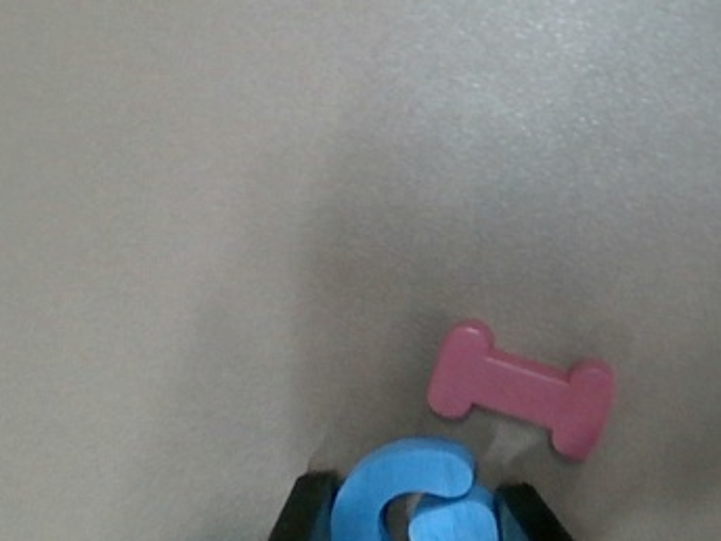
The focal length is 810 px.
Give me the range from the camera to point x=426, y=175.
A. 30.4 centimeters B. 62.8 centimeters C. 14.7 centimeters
C
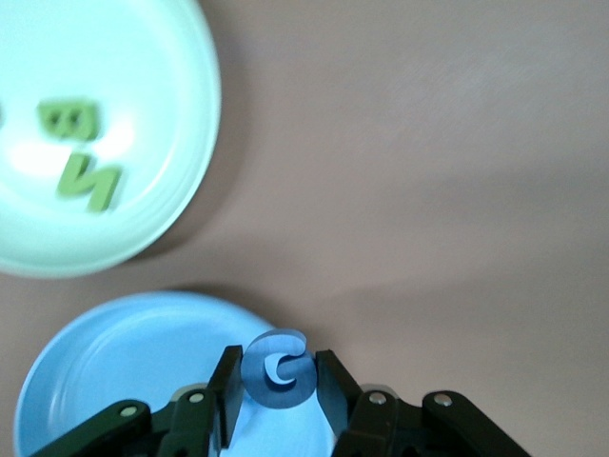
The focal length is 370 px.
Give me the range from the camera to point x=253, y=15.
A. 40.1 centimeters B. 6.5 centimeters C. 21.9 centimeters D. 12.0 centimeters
C
